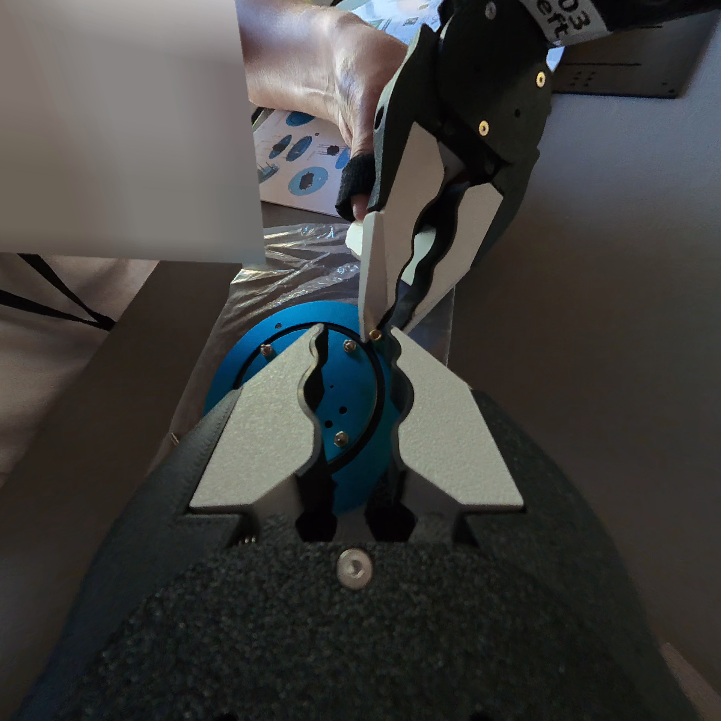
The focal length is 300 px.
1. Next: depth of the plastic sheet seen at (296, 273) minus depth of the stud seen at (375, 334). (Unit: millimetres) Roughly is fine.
Roughly 79 millimetres
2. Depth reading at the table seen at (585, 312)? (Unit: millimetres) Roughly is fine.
Roughly 171 millimetres
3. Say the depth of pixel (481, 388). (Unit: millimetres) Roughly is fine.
Roughly 167 millimetres
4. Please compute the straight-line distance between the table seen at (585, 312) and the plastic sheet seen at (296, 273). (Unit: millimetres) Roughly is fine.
Roughly 194 millimetres
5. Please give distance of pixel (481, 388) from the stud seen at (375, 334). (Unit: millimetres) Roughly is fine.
Roughly 66 millimetres
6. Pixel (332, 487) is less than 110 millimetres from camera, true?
No
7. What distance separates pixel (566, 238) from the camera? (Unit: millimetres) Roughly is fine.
Roughly 194 millimetres
